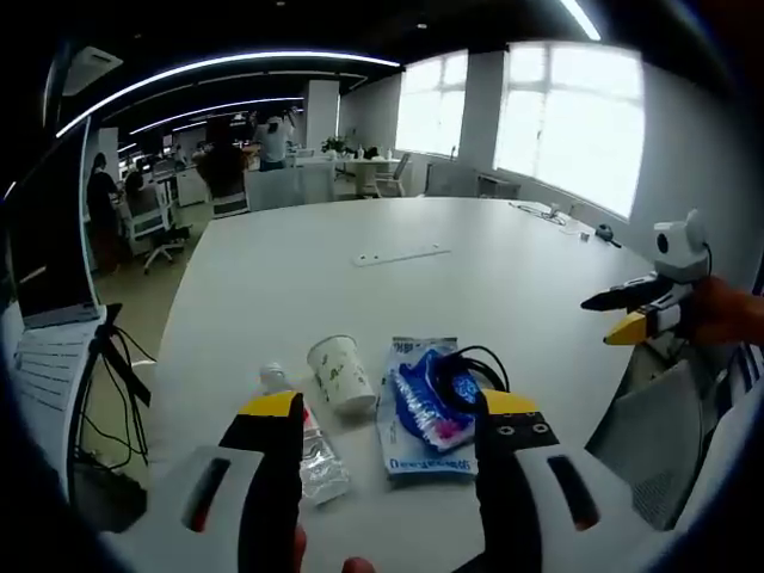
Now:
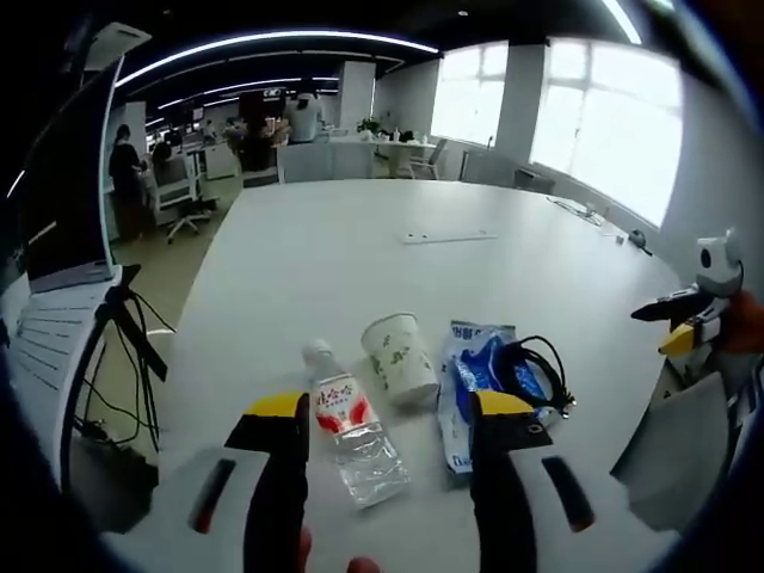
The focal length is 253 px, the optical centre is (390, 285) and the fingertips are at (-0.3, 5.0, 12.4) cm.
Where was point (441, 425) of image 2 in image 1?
[380, 432]
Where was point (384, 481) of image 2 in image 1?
[327, 482]
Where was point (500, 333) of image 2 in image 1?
[437, 346]
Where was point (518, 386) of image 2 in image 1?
[455, 394]
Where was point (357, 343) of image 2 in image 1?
[305, 362]
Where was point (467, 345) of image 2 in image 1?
[405, 359]
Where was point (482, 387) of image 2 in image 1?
[420, 397]
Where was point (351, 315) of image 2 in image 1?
[304, 335]
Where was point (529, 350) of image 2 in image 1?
[471, 359]
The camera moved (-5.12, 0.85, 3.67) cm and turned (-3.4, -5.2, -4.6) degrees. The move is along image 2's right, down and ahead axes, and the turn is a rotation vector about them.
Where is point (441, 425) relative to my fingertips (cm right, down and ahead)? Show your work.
Match in image 1: (380, 432)
Lens distortion: too large to triangulate
Depth by eye ≈ 21.9 cm
Right of the camera ≈ 5.1 cm
Down from the camera ≈ 13.9 cm
Offset = (right, down, depth) - fingertips = (5.1, 13.9, 21.9) - (-0.3, 5.0, 12.4) = (5.4, 8.9, 9.5) cm
Between the fingers? no
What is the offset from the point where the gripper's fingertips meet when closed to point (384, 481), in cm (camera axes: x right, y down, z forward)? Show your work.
Match in image 1: (327, 482)
Lens distortion: too large to triangulate
Depth by eye ≈ 17.7 cm
Right of the camera ≈ -0.5 cm
Down from the camera ≈ 17.8 cm
Offset = (right, down, depth) - fingertips = (-0.5, 17.8, 17.7) - (-0.3, 5.0, 12.4) = (-0.2, 12.8, 5.3) cm
Between the fingers? no
